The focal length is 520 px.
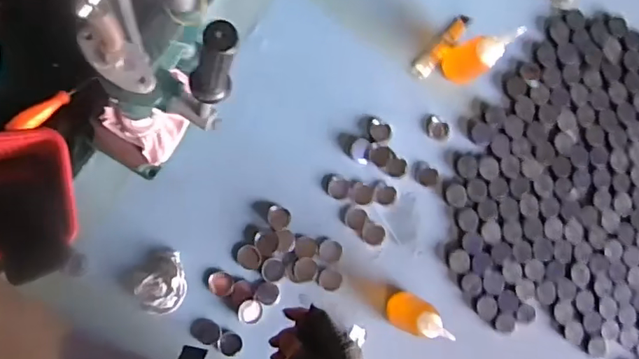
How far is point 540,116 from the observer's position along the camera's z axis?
84.7cm

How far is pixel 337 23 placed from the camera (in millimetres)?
817

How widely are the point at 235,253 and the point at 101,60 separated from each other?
0.371 meters

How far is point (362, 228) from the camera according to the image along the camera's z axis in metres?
0.780

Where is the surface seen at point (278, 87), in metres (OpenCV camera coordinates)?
(-0.060, -0.134, 0.765)

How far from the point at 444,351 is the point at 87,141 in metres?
0.619

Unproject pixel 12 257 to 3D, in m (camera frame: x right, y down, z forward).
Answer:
(-0.376, 0.096, 0.609)

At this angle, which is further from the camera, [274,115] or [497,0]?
[497,0]

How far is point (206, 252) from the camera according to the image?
0.729 metres

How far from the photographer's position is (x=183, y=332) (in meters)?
0.707

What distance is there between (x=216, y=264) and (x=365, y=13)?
0.442m

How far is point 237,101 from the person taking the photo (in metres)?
0.744

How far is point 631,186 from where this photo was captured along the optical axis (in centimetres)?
86.9

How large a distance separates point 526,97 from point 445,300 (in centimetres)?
33.8

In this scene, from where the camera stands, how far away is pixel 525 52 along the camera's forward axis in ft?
2.804

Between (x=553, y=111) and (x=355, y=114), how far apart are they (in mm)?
316

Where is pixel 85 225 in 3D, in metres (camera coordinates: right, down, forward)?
(-0.307, 0.060, 0.660)

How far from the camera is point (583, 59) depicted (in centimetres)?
87.4

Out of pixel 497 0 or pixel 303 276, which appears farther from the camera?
pixel 497 0

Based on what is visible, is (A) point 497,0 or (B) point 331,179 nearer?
(B) point 331,179

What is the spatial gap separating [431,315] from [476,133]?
0.982 ft
